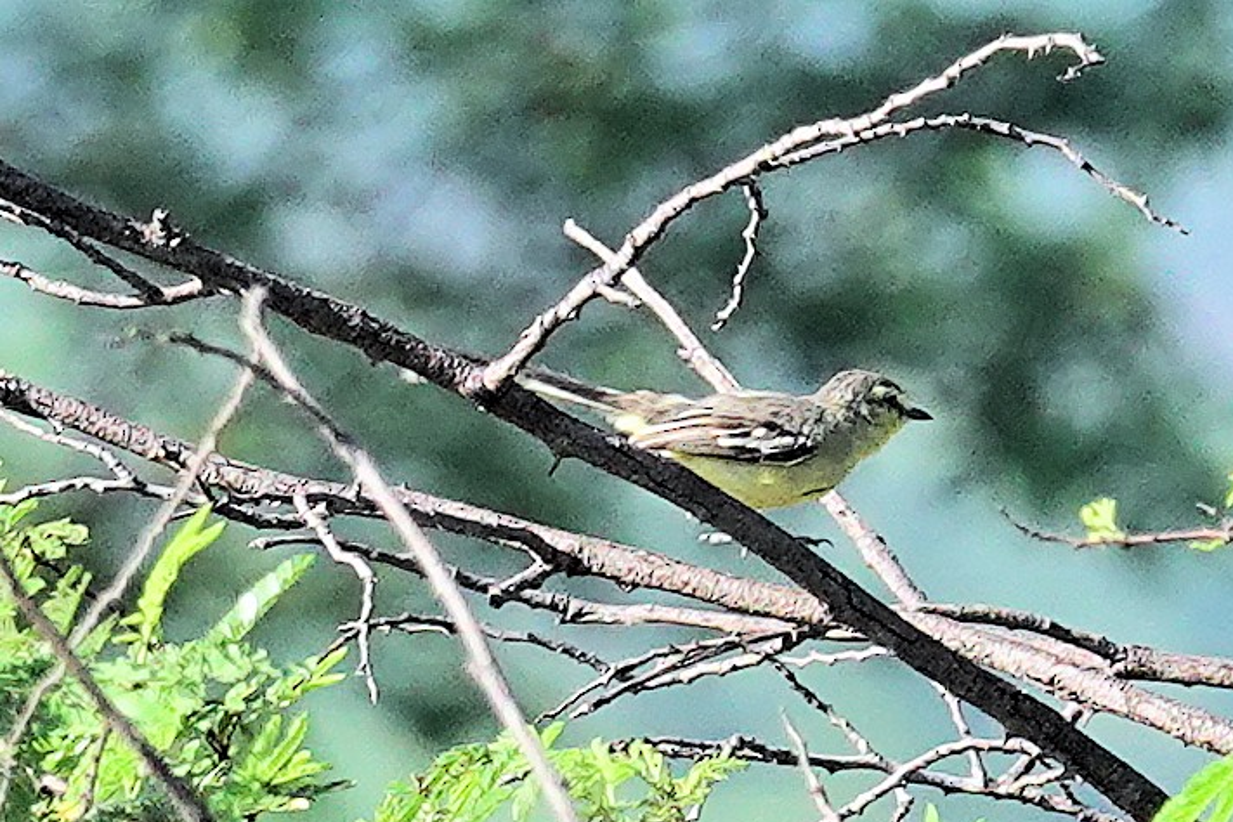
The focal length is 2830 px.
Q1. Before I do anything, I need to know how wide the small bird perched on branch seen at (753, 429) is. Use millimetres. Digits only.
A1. 36

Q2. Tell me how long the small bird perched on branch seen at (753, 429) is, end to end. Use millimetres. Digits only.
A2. 131

